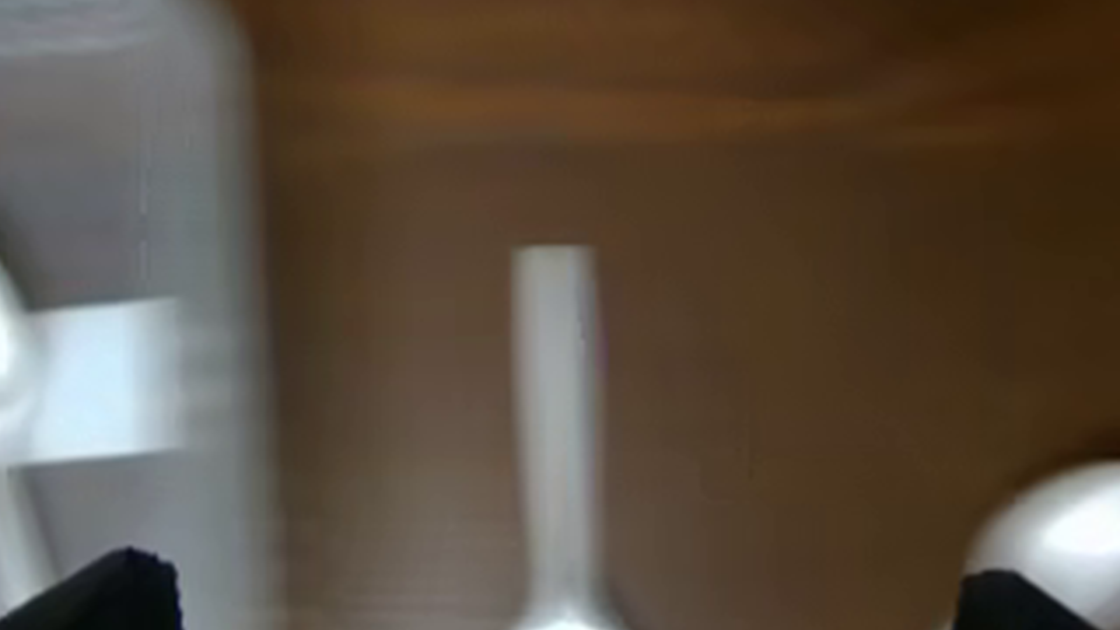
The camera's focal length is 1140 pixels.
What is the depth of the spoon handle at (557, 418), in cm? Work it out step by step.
True size ≈ 10.5 cm
Opposite edges: (554, 246), (561, 600)
Size in the image = √((561 - 554)² + (600 - 246)²) = 354 px
Distance from the camera = focal length · true size / size in the image = 1140 · 10.5 / 354 = 33.8 cm
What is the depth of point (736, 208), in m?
0.341
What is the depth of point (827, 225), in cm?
34.0
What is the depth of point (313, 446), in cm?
34.0
